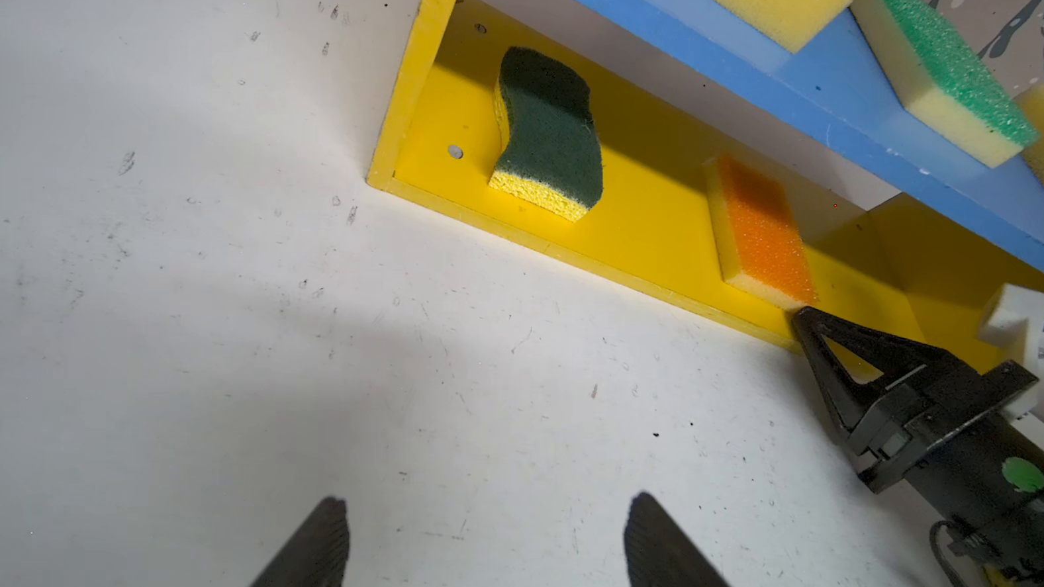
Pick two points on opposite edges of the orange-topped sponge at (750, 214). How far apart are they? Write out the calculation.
True span: about 11.3 cm
Opposite edges: (736, 161), (775, 305)
Apparent span = sqrt((775 - 736)^2 + (305 - 161)^2) = 149 px
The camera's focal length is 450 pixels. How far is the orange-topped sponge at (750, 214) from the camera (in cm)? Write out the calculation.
Depth = focal length * true span / apparent span = 450 * 11.3 / 149 = 34.1 cm
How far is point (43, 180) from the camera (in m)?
0.184
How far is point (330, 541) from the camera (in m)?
0.084
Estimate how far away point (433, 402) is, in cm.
20.8
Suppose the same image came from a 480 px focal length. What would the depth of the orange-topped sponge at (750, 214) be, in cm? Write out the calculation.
Depth = focal length * true span / apparent span = 480 * 11.3 / 149 = 36.4 cm
